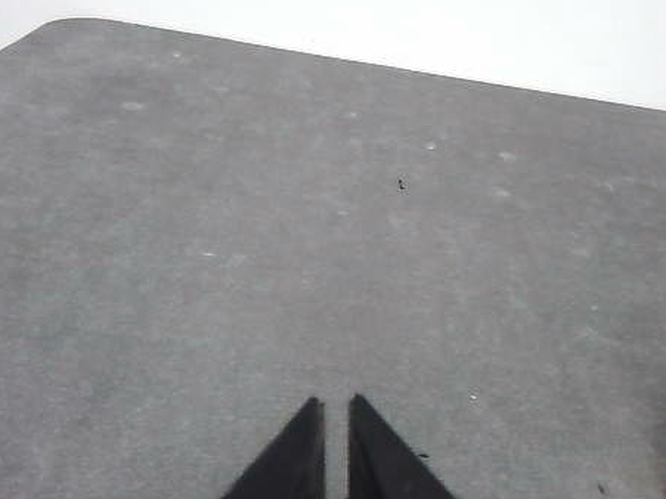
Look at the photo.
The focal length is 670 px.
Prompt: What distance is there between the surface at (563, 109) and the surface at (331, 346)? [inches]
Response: 18 in

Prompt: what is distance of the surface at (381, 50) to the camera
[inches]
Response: 28 in

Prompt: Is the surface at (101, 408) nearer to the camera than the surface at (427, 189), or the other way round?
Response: the surface at (101, 408)

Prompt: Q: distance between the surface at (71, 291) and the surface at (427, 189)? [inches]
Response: 10 in

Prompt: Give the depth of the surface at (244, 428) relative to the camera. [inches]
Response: 11 in

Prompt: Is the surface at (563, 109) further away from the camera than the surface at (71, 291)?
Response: yes

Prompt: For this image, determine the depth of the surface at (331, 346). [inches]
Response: 13 in

